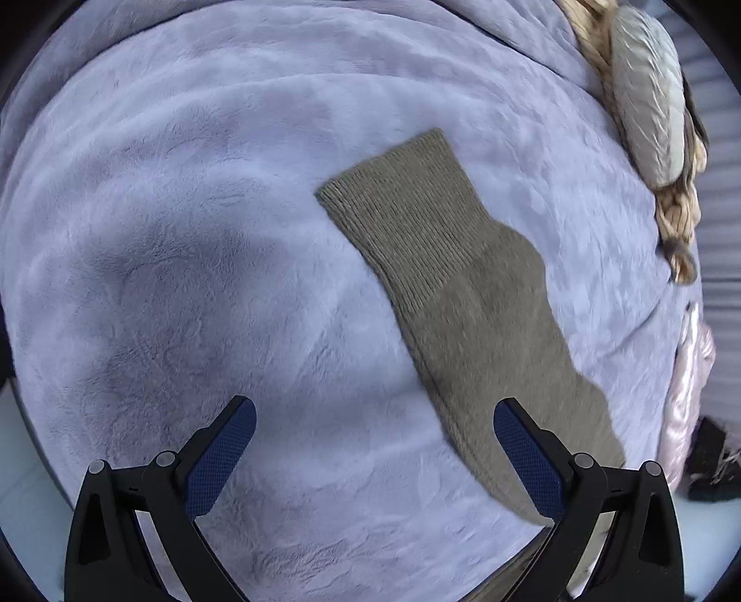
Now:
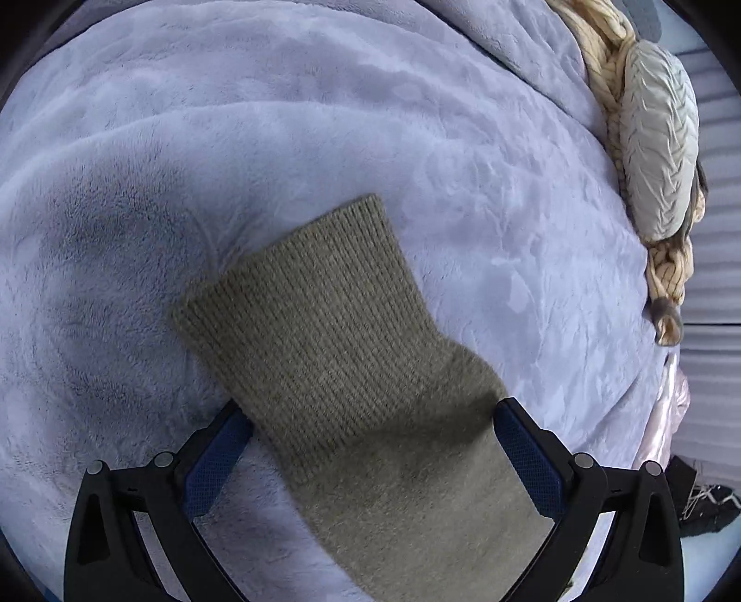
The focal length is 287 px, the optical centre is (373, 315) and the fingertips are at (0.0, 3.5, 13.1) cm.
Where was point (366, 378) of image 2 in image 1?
[449, 236]
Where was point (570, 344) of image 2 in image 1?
[586, 250]
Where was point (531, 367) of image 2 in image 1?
[556, 257]
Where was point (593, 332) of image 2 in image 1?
[605, 247]
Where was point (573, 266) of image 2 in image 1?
[579, 192]
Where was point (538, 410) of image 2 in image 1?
[567, 295]
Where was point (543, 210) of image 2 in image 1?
[546, 144]
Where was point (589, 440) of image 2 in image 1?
[618, 348]
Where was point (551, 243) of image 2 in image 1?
[557, 171]
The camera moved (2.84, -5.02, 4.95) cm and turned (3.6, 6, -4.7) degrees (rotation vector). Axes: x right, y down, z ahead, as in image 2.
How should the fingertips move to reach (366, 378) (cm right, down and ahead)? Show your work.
In image 1: (449, 236)
Lens distortion: small
Corrected for the turn = (449, 236) rotated by (-3.6, -6, 4.7) degrees = (422, 262)
Disparity in y = 262 - 378 = -116 px
Pixels from centre = 262 - 315 = -53 px
Depth = (focal length × move down - pixels from centre × move ahead) / disparity = (287 × (-5.02) - (-53) × 4.95) / (-116) = (-1440.74 - (-262.35)) / (-116) = -1178.39 / (-116) = 10.2 cm
Right of the camera = (x - centre x) × depth / focal length = (366 - 373) × 10.2 / 287 = -0.2 cm
Down from the camera = (y - centre y) × depth / focal length = (378 - 315) × 10.2 / 287 = 2.2 cm
From the fingertips = (right, down, depth) - fingertips = (-0.2, 2.2, 10.2) - (0.0, 3.5, 13.1) = (-0.2, -1.3, -2.9) cm
Between the fingers? no
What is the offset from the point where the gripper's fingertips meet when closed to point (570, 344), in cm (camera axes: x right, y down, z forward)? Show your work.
In image 1: (586, 250)
Lens distortion: too large to triangulate
Depth ≈ 16.8 cm
Right of the camera ≈ 14.1 cm
Down from the camera ≈ 2.1 cm
From the fingertips = (right, down, depth) - fingertips = (14.1, 2.1, 16.8) - (0.0, 3.5, 13.1) = (14.1, -1.4, 3.7) cm
Between the fingers? no
